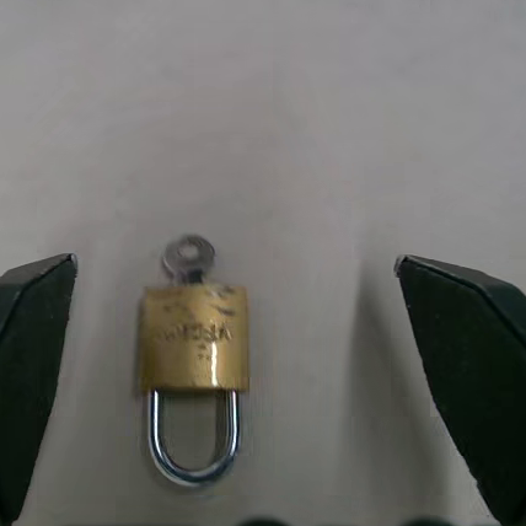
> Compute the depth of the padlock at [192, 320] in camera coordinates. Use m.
0.097 metres
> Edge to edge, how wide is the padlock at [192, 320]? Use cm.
2.2 centimetres
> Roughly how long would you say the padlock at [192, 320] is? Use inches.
2.1 inches
